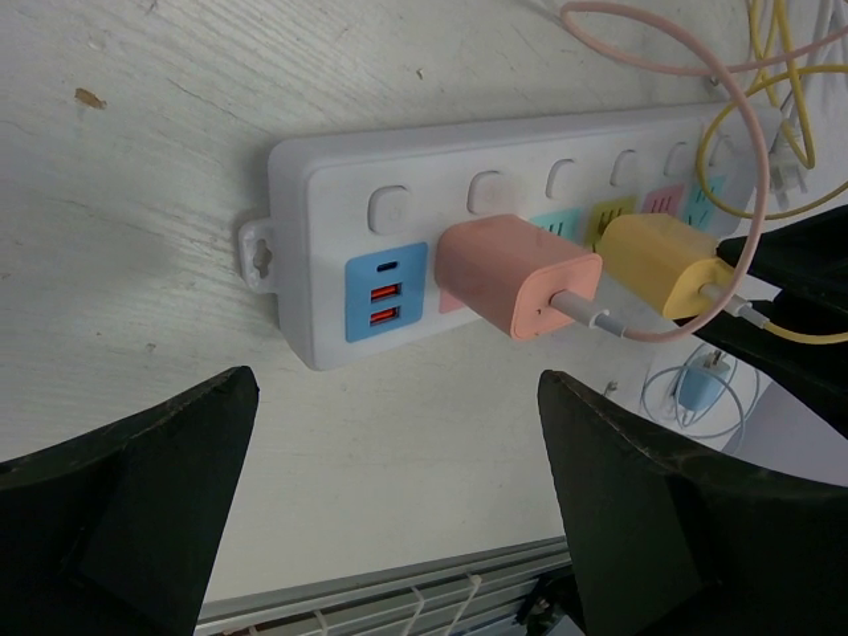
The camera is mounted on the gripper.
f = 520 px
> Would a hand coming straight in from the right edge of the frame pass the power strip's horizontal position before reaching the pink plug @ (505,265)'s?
no
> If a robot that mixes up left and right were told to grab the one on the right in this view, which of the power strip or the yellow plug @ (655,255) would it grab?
the power strip
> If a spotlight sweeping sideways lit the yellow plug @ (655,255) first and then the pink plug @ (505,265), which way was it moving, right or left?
left
